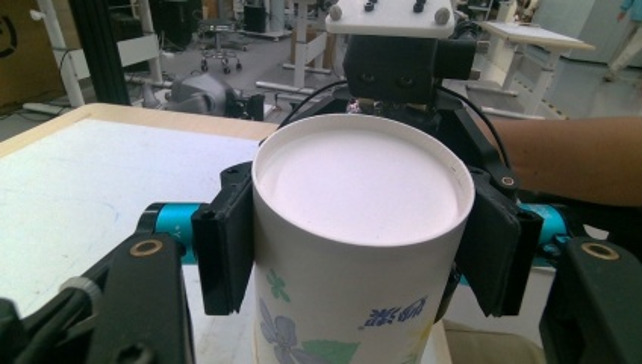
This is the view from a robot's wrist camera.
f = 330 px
The nearer to the camera, of pixel (49, 247) and pixel (591, 149), is pixel (591, 149).
Looking through the camera, pixel (37, 260) is about 278 mm away.
Pixel (368, 299) appears at a camera distance of 76 mm.
The depth of pixel (200, 119) is 593 mm.
Between pixel (97, 91) and pixel (232, 35), the one that comes first in depth is pixel (97, 91).
distance from pixel (232, 35) to pixel (97, 91) is roughly 3727 mm
